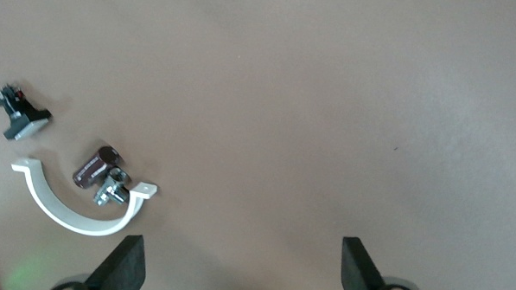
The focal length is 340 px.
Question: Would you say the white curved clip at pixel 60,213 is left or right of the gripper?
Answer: Left, judging by the image.

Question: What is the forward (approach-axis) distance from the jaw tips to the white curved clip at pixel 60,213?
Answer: The white curved clip at pixel 60,213 is 302 mm ahead.

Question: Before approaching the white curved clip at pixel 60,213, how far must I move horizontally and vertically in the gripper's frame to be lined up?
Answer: In the end effector's frame, pointing the fingers straight at the white curved clip at pixel 60,213 calls for a shift of 280 mm to the left and 85 mm down.

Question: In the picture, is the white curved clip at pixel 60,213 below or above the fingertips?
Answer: In the picture, the white curved clip at pixel 60,213 is above the fingertips.

